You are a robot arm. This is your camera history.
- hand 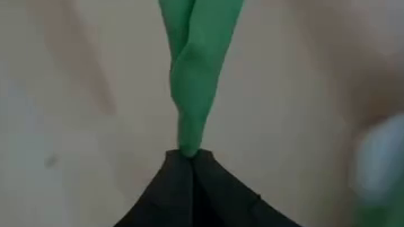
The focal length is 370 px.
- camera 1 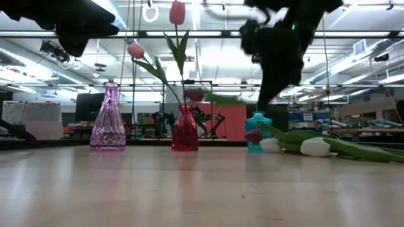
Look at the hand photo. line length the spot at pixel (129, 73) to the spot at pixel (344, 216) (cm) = 13.7
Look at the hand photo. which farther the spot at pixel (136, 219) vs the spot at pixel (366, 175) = spot at pixel (366, 175)
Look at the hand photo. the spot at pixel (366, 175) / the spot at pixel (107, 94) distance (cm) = 13.8
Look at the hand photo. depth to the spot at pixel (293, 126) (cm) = 20.6
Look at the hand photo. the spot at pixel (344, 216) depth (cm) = 20.3
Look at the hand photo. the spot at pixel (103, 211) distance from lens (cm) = 19.1
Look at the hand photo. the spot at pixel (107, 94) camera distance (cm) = 19.7
